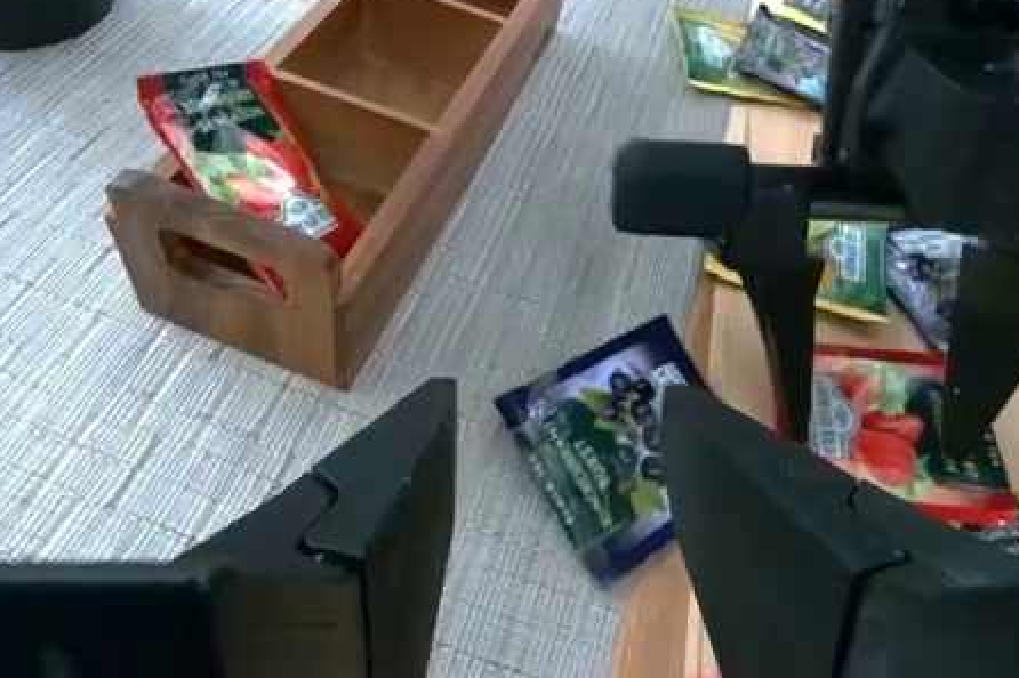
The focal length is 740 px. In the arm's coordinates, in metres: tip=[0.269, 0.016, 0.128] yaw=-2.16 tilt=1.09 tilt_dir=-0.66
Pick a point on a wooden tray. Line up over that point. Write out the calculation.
Wooden tray: pixel (352, 126)
Going straight down, the gripper lands at: (479, 670)
Offset right in the picture ≈ -0.057 m
Offset up in the picture ≈ 0.166 m
Picture right, in the arm's axes = (cos(yaw), sin(yaw)) = (cos(-2.16), sin(-2.16)) = (-0.556, -0.831)
Picture up, in the arm's axes = (-sin(yaw), cos(yaw)) = (0.831, -0.556)
Move = offset right * picture right + offset up * picture up = -0.057 * (-0.556, -0.831) + 0.166 * (0.831, -0.556) = (0.170, -0.045) m
Goal = tip + move = (0.269, 0.016) + (0.170, -0.045) = (0.439, -0.029) m
Length of the move = sqrt(0.170^2 + (-0.045)^2) = 0.176 m
Already lined up (within 0.02 m)? 0.176 >= 0.02, so no
